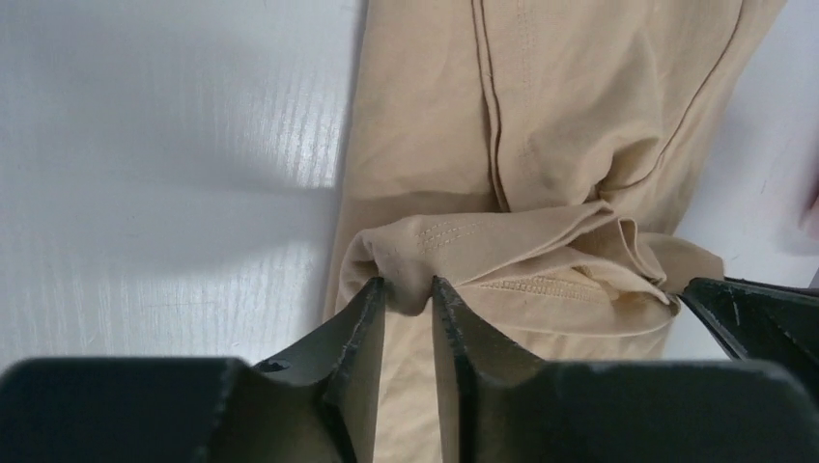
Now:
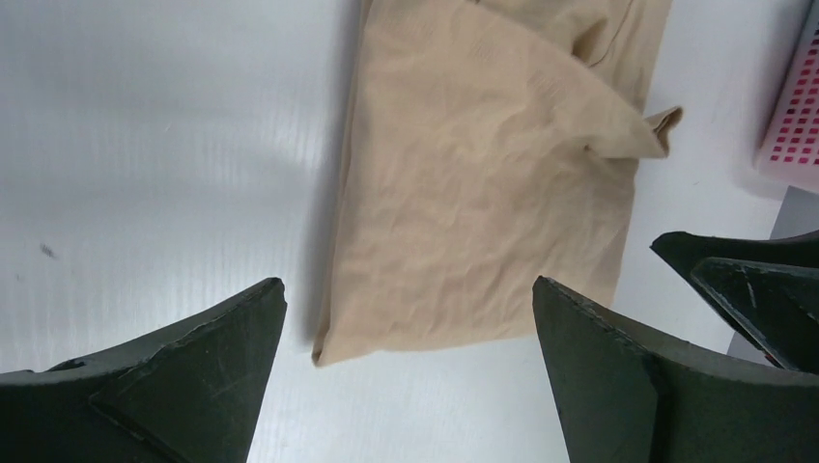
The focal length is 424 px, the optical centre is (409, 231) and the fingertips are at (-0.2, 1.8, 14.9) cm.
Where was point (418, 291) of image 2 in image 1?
[410, 455]
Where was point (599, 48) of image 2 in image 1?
[644, 167]
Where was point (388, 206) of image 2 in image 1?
[381, 382]
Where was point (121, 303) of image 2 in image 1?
out of view
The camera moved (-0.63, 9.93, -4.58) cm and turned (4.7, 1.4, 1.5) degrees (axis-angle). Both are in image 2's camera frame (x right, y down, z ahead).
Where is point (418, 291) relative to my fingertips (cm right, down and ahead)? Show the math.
Same point in image 1: (410, 455)
Lens distortion: small
Without the rotation = (410, 455) rotated by (-4.7, -1.4, -1.5) degrees = (406, 502)
Shift in y = 502 - 291 = 211 px
Pixels from centre = 502 - 231 = 271 px
Depth = (focal length × move down - pixels from centre × move ahead) / shift = (424 × 9.93 - 271 × (-4.58)) / 211 = (4210.32 - (-1241.18)) / 211 = 5451.5 / 211 = 25.8 cm
Right of the camera = (x - centre x) × depth / focal length = (418 - 409) × 25.8 / 424 = 0.5 cm
Down from the camera = (y - centre y) × depth / focal length = (291 - 231) × 25.8 / 424 = 3.7 cm
Offset = (right, down, depth) - fingertips = (0.5, 3.7, 25.8) - (-0.2, 1.8, 14.9) = (0.7, 1.9, 10.9) cm
Would closing now pinch that exact spot? no
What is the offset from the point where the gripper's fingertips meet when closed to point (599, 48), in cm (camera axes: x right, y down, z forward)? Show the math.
Same point in image 1: (644, 167)
Lens distortion: small
Without the rotation = (644, 167) rotated by (-4.7, -1.4, -1.5) degrees = (627, 197)
Shift in y = 197 - 48 = 149 px
Pixels from centre = 197 - 231 = -34 px
Depth = (focal length × move down - pixels from centre × move ahead) / shift = (424 × 9.93 - (-34) × (-4.58)) / 149 = (4210.32 - 155.72) / 149 = 4054.6 / 149 = 27.2 cm
Right of the camera ≈ 12.4 cm
Down from the camera ≈ -11.9 cm
Offset = (right, down, depth) - fingertips = (12.4, -11.9, 27.2) - (-0.2, 1.8, 14.9) = (12.6, -13.7, 12.3) cm
Would closing now pinch that exact spot? no
